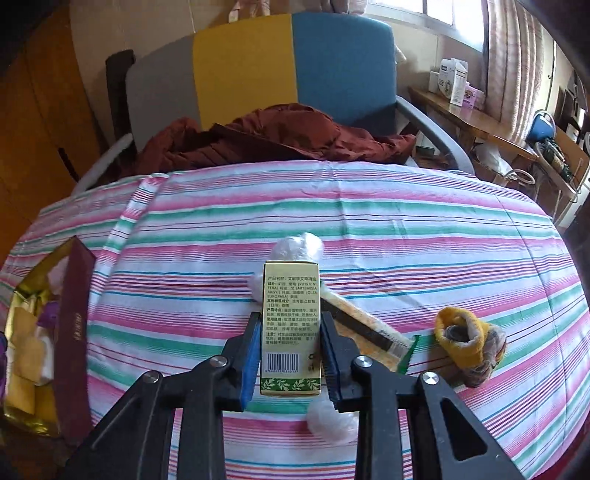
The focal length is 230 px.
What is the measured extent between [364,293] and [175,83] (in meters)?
0.971

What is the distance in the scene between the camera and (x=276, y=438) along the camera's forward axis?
13.5cm

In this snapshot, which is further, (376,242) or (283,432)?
(376,242)

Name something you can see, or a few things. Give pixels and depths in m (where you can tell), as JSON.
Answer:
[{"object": "striped tablecloth", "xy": [405, 229], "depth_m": 0.252}, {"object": "cluttered desk", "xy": [468, 117]}, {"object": "yellow baby shoe", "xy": [464, 340], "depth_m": 0.139}, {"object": "long flat packet", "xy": [368, 328], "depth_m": 0.166}, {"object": "rust-red garment", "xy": [281, 137], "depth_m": 0.411}, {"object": "barcode", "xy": [283, 362], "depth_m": 0.102}]

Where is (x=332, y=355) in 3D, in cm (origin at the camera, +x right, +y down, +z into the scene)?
(1.8, 4.0, 8.6)

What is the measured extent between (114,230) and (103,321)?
0.163m

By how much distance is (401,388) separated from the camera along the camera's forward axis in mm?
64

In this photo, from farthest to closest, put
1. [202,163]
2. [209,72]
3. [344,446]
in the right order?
[209,72], [202,163], [344,446]

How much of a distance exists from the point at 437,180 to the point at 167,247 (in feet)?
1.399

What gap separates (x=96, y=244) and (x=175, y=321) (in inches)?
9.51

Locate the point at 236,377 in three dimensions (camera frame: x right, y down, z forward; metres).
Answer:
(-0.019, 0.043, 0.072)

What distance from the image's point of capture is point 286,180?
1.045 ft

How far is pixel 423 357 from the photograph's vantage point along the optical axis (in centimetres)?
16.4

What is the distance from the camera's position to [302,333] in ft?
0.351

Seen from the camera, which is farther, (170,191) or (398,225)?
(170,191)

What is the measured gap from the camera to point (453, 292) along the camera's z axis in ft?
0.647

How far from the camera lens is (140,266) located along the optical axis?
9.52 inches

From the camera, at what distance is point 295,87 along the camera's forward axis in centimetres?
63.4
